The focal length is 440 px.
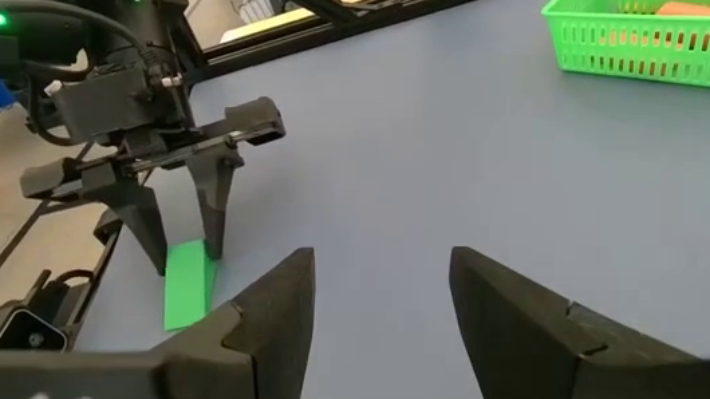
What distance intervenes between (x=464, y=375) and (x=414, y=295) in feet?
0.17

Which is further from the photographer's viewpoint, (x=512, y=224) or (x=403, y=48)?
(x=403, y=48)

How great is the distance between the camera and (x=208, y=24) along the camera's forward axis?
119.97 inches

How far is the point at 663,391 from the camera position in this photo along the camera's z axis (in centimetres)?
4.6

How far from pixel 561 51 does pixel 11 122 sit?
156.82 inches

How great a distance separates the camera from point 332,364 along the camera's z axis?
22.4 centimetres

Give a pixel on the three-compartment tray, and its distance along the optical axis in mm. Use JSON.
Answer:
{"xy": [674, 27], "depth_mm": 283}

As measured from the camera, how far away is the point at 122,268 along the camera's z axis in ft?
1.07

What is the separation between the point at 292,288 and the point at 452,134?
0.28 meters

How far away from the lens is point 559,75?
0.36 m

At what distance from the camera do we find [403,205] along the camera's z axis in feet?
0.97

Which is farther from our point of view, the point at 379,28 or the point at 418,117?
the point at 379,28

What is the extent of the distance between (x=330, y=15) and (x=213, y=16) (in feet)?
10.08

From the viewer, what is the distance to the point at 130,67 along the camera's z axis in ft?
0.86

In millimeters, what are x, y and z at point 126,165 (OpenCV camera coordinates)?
(-156, -23, 291)

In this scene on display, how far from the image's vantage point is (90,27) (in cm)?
26.7

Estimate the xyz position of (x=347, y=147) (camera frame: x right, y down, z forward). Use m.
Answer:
(-0.006, -0.043, 0.363)
